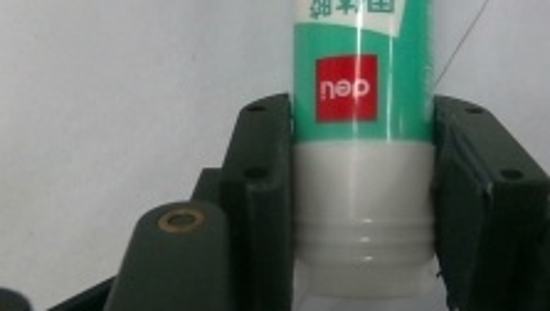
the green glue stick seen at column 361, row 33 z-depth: 8.4 centimeters
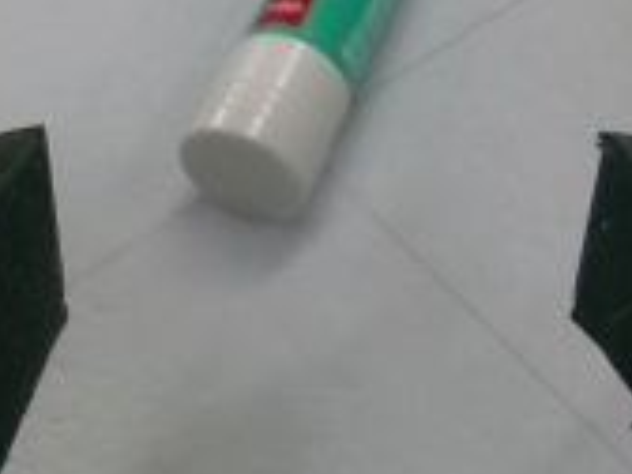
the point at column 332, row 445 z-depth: 13.9 centimeters
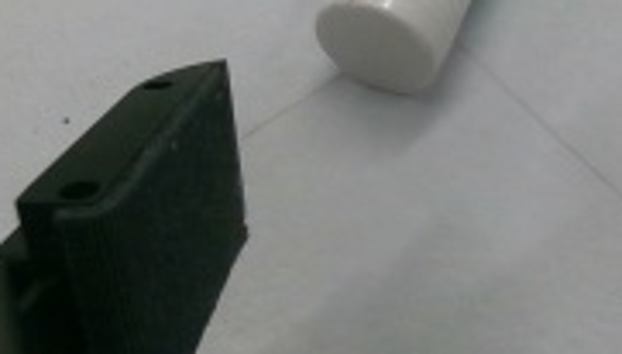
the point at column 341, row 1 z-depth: 13.9 centimeters
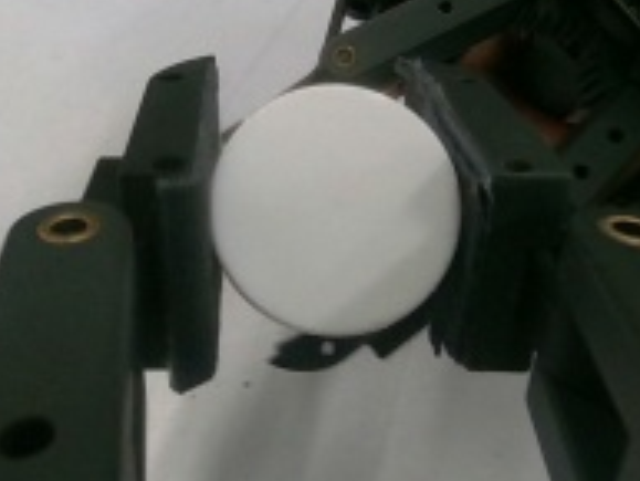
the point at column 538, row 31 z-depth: 15.9 centimeters
